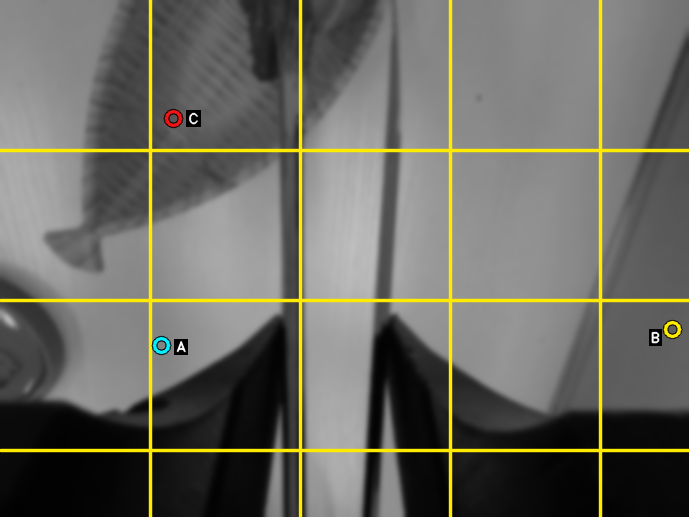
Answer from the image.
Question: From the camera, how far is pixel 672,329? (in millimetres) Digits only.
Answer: 314

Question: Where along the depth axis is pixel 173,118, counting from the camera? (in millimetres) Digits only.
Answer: 237

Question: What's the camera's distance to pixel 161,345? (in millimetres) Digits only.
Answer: 304

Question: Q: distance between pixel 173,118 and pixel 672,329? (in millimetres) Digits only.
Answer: 377

